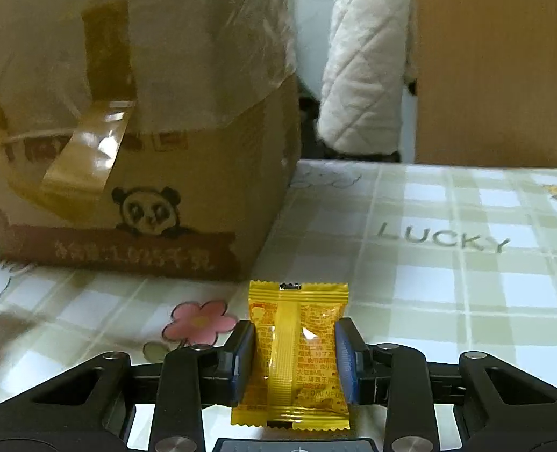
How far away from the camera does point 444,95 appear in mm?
536

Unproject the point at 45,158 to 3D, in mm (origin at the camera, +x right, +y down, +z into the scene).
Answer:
(-147, -43, 222)

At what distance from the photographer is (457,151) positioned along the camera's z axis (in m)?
0.55

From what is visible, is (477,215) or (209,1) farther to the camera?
(477,215)

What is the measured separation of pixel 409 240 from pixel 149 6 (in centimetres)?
21.1

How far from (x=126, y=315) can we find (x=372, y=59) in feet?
2.25

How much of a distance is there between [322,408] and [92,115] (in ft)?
0.58

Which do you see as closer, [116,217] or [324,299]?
[324,299]

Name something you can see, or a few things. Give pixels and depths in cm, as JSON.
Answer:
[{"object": "wooden board", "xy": [529, 22], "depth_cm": 39.7}, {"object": "yellow snack packet", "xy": [295, 355], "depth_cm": 12.8}, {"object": "box", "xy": [109, 102], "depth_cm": 19.3}, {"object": "quilted cloth", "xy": [368, 38], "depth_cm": 71.8}, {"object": "checked tablecloth", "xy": [502, 290], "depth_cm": 20.8}]

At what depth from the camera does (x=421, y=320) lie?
0.20 m

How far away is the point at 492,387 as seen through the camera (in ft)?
0.23

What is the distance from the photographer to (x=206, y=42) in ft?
0.57

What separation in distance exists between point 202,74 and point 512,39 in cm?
45.7

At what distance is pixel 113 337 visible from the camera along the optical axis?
0.708 feet

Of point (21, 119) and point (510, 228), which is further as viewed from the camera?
point (510, 228)

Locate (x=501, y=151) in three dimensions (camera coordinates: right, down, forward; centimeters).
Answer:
(31.3, -10.8, 50.1)

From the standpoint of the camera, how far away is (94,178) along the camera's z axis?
17.5 centimetres

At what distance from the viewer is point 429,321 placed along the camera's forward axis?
7.80 inches
